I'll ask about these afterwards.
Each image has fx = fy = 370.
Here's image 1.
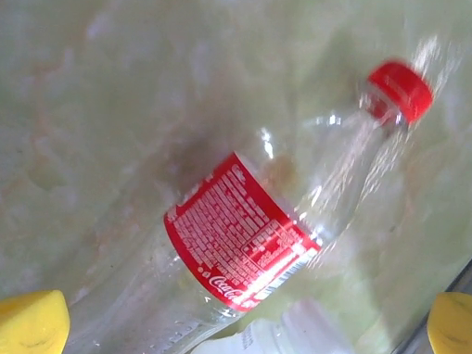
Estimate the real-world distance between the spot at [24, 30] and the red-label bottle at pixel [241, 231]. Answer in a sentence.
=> It's about 147 mm.
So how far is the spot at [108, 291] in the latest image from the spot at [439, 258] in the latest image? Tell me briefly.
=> roughly 202 mm
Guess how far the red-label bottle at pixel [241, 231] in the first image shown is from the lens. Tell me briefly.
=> Roughly 147 mm from the viewpoint.
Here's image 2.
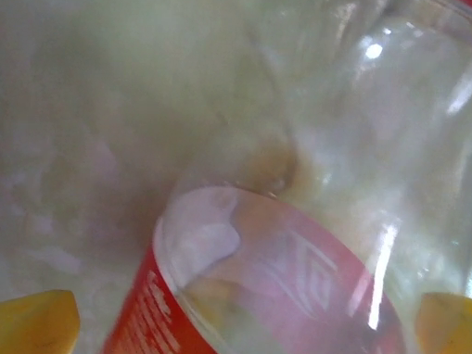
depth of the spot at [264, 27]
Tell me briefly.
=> 86 mm or so.
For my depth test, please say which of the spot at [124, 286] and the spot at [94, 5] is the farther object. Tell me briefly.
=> the spot at [124, 286]
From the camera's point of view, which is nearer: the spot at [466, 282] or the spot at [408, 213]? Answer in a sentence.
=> That would be the spot at [408, 213].
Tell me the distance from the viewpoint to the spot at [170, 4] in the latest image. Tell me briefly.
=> 82 mm or so.
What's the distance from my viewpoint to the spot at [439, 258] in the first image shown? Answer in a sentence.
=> It's 223 mm away.
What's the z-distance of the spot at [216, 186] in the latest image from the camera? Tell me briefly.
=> Roughly 108 mm from the viewpoint.
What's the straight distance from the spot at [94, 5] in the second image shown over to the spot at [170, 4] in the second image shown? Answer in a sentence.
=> The distance is about 16 mm.
